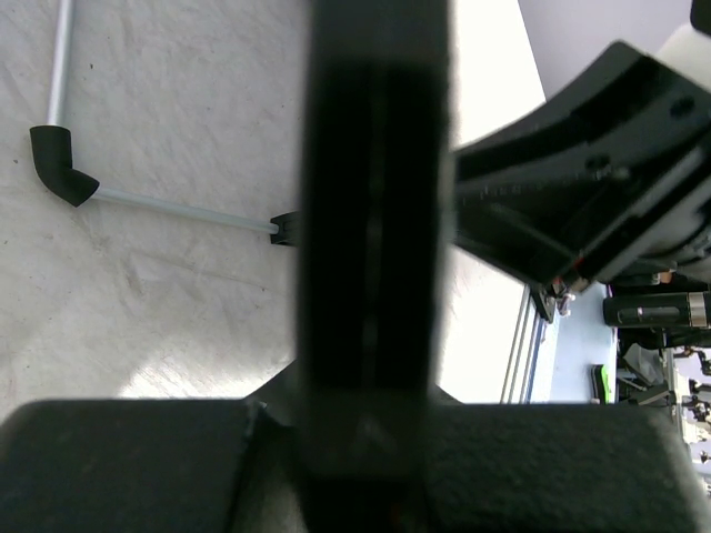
nearer the camera? the point at <58, 300> or the point at <683, 146>

The point at <58, 300>

nearer the camera? the point at <488, 77> or the point at <663, 144>

The point at <663, 144>

nearer the camera? the point at <267, 181> or the point at <93, 172>

The point at <93, 172>

Any idea how far the point at <683, 146> is from the point at <93, 172>? Roughly is fine. Don't use digits.

Twenty-two centimetres

How far away does the point at <84, 243> sit from the point where this was shot? Roughly is fine. Don't use digits.

Fifteen centimetres

Give the 3D distance separating the point at <663, 144> and the point at <488, 77>. Roughly is fine. Don't use digits.

Thirty-five centimetres

Say how far the point at <267, 181> is from the point at <58, 300>. Roughly is fine. Don't use digits.

Ten centimetres

